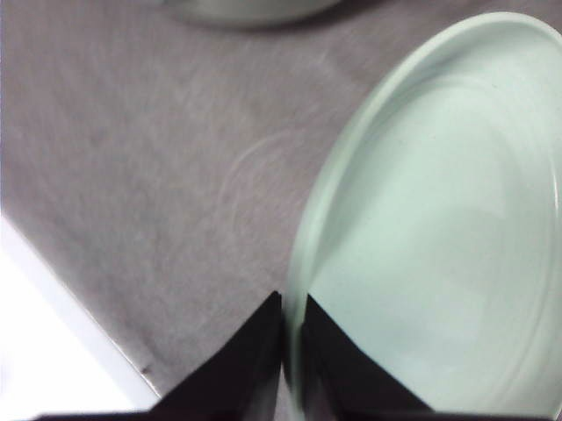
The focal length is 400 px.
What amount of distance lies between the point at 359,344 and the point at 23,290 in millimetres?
242

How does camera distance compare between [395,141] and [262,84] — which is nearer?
[395,141]

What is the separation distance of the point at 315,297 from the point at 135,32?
0.234 meters

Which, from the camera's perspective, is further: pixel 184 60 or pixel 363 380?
pixel 184 60

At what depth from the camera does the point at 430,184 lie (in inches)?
5.39

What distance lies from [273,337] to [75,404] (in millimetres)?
249

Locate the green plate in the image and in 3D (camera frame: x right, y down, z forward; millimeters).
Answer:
(439,220), at (53, 4, 141)

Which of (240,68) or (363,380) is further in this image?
(240,68)

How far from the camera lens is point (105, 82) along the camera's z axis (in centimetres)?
26.9

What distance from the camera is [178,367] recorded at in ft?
0.918

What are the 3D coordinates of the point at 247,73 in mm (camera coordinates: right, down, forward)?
(-29, -94, 275)

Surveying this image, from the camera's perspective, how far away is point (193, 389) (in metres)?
0.073

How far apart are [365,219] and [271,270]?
0.165 m

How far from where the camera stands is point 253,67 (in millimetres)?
276

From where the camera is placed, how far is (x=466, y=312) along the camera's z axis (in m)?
0.153

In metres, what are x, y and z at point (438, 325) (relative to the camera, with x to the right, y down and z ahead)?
(0.055, 0.043, 0.148)

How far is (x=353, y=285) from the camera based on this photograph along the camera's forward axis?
0.425 feet

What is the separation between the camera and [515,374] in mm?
168
